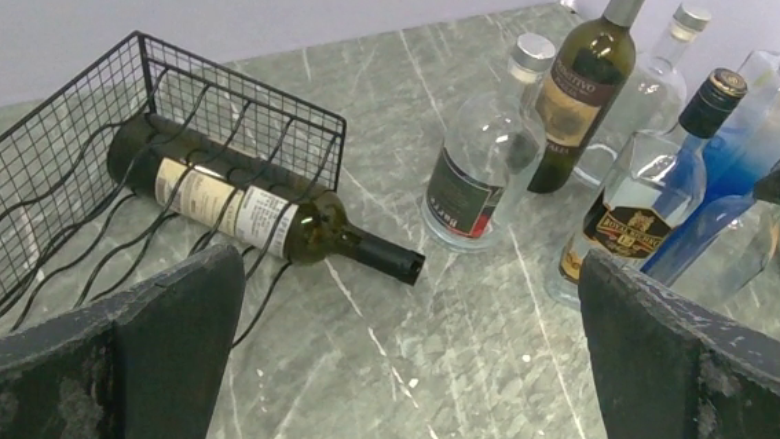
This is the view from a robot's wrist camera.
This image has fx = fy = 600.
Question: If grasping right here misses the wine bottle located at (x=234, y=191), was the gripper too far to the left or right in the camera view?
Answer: right

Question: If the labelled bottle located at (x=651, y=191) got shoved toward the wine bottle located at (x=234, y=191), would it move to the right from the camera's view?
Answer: no

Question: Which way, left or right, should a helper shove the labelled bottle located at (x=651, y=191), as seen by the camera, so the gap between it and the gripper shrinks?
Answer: left

